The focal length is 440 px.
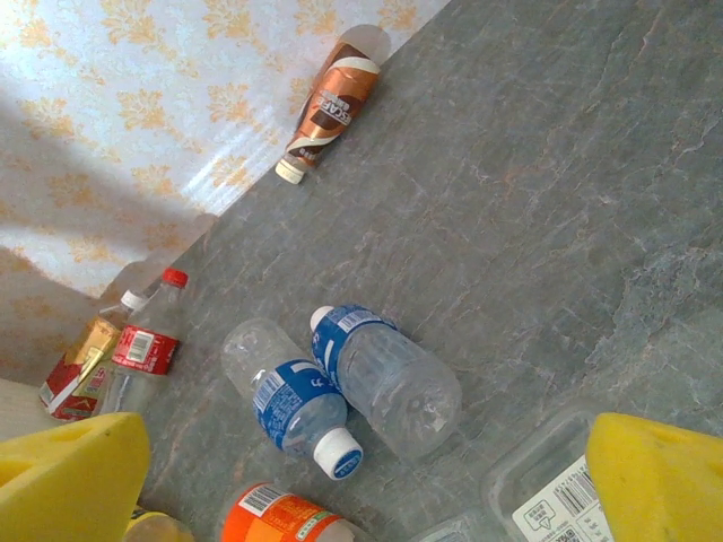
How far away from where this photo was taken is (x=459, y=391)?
277 millimetres

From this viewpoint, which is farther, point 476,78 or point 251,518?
point 476,78

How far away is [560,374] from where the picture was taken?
28.5cm

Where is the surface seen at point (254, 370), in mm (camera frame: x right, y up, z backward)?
(-92, -85, -363)

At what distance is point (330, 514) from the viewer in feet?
1.006

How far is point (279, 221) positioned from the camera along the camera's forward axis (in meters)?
0.531

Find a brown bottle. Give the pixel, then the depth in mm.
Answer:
[330, 104], 486 mm

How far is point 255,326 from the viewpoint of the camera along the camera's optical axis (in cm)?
39.5

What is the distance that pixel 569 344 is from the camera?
0.288 metres

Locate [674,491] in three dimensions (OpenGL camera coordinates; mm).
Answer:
(49, -35, -69)

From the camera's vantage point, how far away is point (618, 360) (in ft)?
0.881

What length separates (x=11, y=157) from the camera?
48.4 centimetres

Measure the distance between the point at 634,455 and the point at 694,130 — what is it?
30.5 cm

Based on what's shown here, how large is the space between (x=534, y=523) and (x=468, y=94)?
0.367 metres

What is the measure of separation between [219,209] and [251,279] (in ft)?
0.509

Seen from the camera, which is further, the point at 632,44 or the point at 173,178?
the point at 173,178

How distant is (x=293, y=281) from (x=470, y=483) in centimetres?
26.8

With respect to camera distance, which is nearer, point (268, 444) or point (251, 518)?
point (251, 518)
